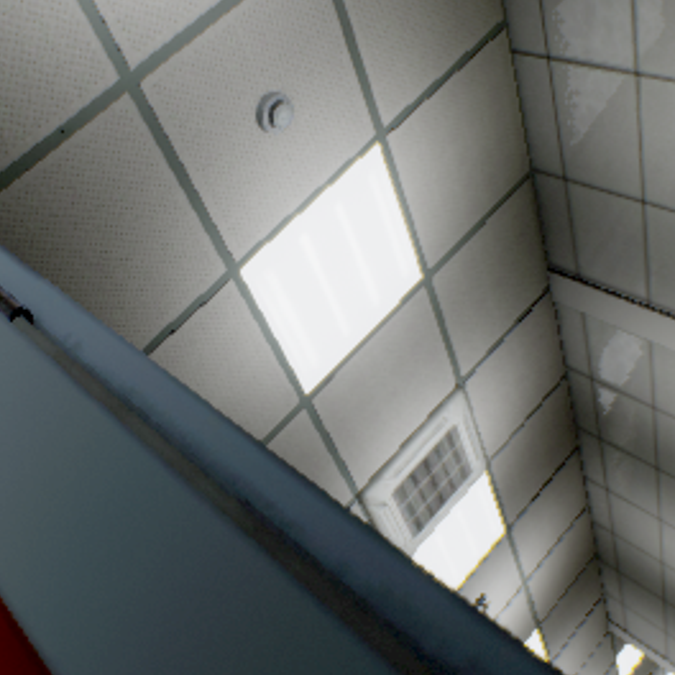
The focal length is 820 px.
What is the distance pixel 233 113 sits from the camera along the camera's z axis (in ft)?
10.8

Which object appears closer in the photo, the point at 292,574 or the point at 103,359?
the point at 292,574

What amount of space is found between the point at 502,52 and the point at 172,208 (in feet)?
6.91

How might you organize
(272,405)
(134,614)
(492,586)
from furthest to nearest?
(492,586), (272,405), (134,614)

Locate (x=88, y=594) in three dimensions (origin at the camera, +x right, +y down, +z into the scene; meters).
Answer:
(-0.23, 0.24, 0.74)

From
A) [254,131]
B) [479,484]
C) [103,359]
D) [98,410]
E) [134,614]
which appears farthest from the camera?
[479,484]

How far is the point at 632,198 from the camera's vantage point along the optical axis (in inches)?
181

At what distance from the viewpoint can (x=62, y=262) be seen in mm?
3005

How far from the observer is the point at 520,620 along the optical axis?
7.85m

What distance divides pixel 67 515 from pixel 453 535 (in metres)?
5.65

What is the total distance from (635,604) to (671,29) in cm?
688

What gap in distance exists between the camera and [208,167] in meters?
3.31

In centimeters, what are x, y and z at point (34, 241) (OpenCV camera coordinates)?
(-111, -35, 289)

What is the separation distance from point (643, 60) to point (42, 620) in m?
3.90

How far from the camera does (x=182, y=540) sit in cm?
75

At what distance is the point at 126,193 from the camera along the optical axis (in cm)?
308

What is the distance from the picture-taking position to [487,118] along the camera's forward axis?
4.48 metres

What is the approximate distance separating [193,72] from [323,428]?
218cm

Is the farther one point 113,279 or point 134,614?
point 113,279

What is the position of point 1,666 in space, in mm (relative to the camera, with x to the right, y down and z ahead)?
(-309, 300, 730)

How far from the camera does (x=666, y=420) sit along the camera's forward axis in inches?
235

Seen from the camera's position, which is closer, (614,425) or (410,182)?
(410,182)

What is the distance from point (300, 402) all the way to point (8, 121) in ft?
7.18
